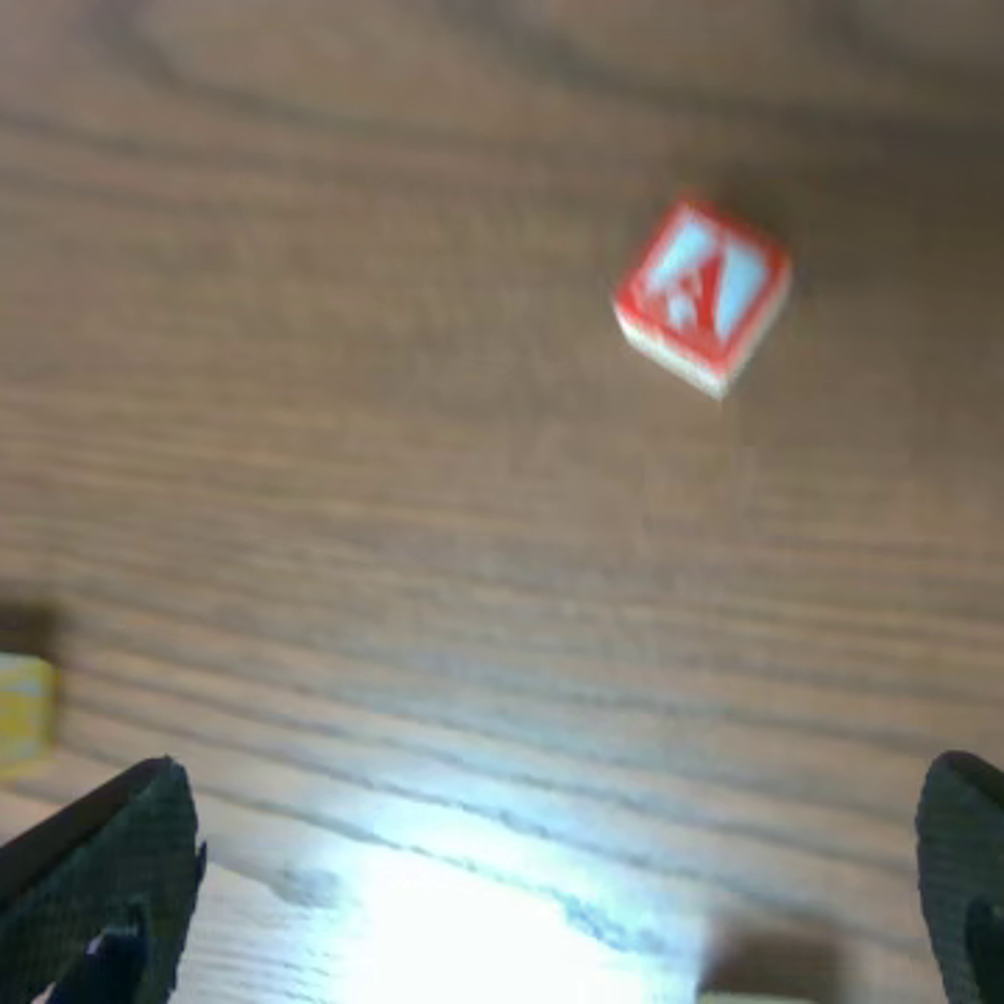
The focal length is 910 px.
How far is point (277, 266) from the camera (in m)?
0.253
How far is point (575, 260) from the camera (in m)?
0.238
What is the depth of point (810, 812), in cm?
22.2
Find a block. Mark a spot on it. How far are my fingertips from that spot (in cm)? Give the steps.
Where the fingertips would meet: at (541, 830), depth ~ 9.5 cm
Block: at (704, 291), depth ~ 20.2 cm
Ahead = object depth - fingertip depth = 20.2 - 9.5 = 10.7 cm
Right of the fingertips ~ 3.6 cm
Down from the fingertips ~ -8.1 cm
Distance = sqrt(ahead**2 + right**2 + down**2) = sqrt(10.7**2 + 3.6**2 + (-8.1)**2) = 13.9 cm
